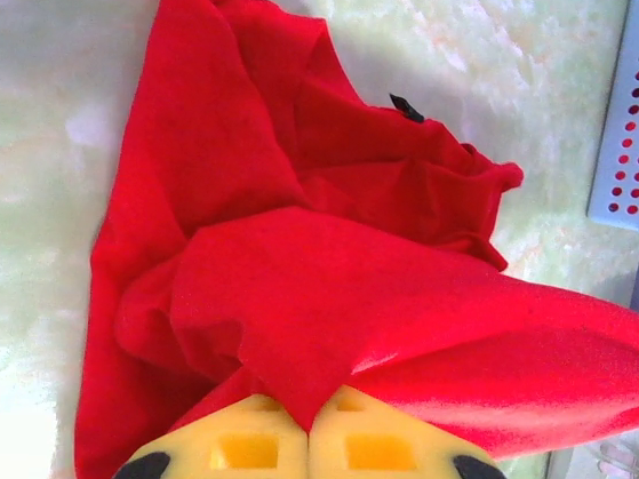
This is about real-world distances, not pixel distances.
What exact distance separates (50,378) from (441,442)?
16.1 cm

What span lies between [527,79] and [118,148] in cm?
29.7

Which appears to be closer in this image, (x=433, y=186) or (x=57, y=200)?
(x=57, y=200)

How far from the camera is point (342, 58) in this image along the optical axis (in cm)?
22.8

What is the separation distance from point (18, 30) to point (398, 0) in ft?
0.605

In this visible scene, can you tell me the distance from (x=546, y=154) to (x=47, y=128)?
0.361 m

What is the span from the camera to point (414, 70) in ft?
0.856

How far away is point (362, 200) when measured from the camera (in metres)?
0.240

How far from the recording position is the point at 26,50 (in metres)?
0.146

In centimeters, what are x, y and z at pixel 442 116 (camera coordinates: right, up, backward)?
(7.7, 7.7, -28.4)

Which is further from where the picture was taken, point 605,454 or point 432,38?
point 605,454

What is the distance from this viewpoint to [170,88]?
166 mm

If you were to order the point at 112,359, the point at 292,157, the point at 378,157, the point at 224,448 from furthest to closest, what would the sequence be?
the point at 378,157, the point at 292,157, the point at 112,359, the point at 224,448

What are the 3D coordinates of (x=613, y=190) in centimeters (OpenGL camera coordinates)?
(27.2, 4.6, -42.3)

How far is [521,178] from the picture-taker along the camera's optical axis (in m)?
0.286

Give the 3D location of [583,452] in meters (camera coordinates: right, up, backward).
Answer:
(0.266, -0.215, -0.459)

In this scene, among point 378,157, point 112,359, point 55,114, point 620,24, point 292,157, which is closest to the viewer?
point 55,114

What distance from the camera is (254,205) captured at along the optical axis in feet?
0.623

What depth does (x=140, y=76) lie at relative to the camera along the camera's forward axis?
0.170m

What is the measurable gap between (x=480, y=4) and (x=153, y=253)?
0.255 metres

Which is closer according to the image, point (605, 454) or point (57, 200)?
point (57, 200)

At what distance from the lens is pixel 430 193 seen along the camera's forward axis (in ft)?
0.846

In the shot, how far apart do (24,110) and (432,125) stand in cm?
19.1
